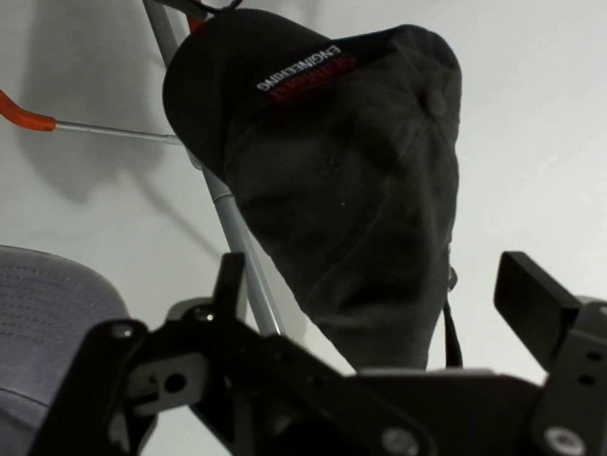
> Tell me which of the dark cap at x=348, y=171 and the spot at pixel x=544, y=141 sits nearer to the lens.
The dark cap at x=348, y=171
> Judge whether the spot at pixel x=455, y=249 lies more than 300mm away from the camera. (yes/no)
Yes
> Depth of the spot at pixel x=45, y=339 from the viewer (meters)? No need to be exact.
0.23m
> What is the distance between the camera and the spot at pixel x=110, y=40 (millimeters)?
886mm
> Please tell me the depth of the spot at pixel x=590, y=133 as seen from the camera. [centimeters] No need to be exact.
66cm
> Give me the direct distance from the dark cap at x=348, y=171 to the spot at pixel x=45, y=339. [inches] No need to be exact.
7in
